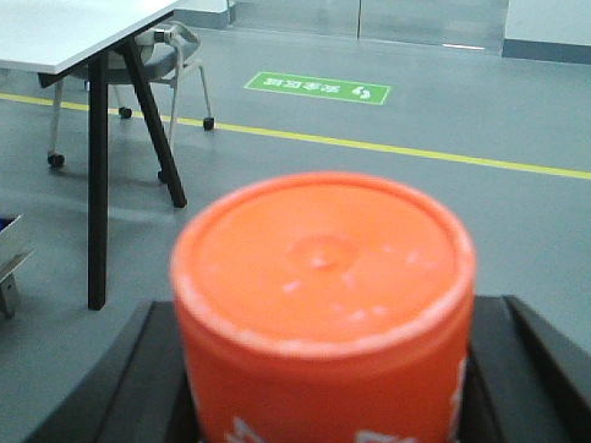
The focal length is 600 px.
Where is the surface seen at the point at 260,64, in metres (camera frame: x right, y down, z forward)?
(-0.212, -0.937, 3.551)

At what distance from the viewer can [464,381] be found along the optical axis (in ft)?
0.361

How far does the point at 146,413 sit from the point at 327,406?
0.108ft

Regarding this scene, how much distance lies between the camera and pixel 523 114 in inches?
112.63

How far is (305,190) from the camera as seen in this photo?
0.096m

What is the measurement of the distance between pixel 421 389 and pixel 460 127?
9.166 ft

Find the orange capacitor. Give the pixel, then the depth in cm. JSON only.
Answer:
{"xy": [323, 290], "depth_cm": 8.0}

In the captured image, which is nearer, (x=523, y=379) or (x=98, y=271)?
(x=523, y=379)

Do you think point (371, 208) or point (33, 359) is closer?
point (371, 208)

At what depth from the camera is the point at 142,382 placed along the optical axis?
9.5 centimetres

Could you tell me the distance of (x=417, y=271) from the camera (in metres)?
0.081

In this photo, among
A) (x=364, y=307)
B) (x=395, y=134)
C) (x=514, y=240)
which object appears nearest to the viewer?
(x=364, y=307)

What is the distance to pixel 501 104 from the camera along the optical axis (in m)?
2.969

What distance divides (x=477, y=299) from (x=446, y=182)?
2284mm

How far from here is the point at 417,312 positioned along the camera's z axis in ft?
0.246

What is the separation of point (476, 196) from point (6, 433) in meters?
1.642

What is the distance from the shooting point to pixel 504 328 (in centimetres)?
10.6

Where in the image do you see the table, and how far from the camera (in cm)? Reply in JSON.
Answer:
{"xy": [39, 23], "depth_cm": 160.7}

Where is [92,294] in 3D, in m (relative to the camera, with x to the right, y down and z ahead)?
(-0.563, 0.200, 1.737)
